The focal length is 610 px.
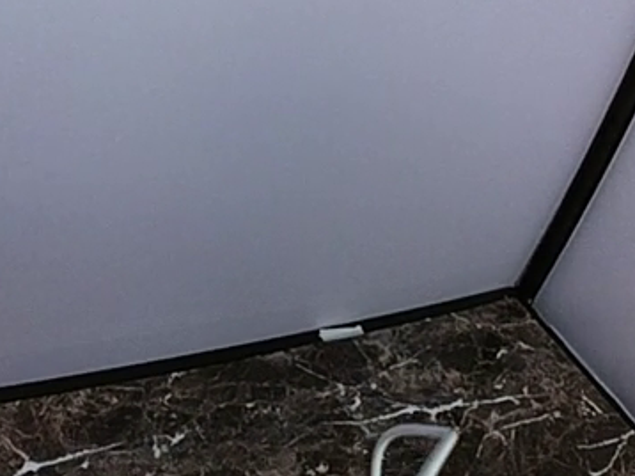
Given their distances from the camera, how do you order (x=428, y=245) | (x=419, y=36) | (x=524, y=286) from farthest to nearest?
(x=524, y=286), (x=428, y=245), (x=419, y=36)

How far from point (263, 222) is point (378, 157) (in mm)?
148

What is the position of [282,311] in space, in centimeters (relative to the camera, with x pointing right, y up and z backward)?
(-4.4, -9.3, -76.8)

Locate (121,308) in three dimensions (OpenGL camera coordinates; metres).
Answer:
(-0.214, -0.075, -0.638)

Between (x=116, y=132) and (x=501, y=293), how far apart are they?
0.71 m

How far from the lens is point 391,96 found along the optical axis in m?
0.63

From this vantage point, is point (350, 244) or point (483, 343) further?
point (483, 343)

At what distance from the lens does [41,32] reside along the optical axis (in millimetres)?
422

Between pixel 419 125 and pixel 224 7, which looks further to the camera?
pixel 419 125

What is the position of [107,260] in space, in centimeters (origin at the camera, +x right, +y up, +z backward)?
(-21.2, -2.2, -58.9)

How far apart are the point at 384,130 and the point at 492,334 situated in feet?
1.26

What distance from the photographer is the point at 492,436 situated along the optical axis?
710 millimetres

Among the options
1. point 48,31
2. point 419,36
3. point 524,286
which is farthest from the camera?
point 524,286

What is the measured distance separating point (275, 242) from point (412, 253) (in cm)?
21.9

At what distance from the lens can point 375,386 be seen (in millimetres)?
740

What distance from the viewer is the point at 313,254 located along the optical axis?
0.73 metres

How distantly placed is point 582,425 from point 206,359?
19.97 inches

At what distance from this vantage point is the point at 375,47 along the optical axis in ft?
1.89

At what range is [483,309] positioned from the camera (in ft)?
2.98

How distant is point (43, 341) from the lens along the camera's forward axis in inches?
24.15

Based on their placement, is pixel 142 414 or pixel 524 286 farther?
pixel 524 286

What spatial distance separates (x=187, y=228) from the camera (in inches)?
24.15

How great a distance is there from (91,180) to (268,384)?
1.057 feet
